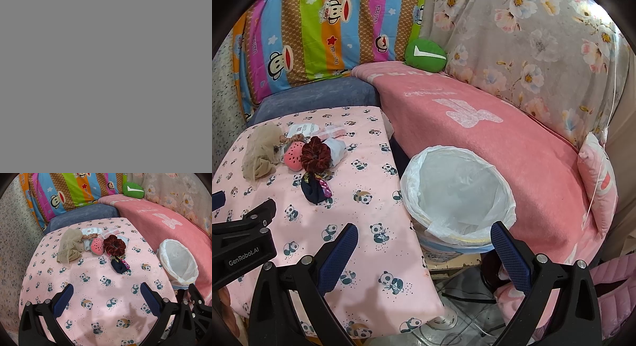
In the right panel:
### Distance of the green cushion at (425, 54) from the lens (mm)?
Approx. 1046 mm

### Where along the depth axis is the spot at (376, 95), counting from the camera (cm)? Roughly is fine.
Approx. 82 cm

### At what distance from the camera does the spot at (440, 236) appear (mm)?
Approx. 246 mm

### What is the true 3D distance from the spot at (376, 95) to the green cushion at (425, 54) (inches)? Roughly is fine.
Approx. 25 in

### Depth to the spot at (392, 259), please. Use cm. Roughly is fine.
Approx. 22 cm

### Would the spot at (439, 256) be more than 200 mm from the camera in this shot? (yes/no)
Yes

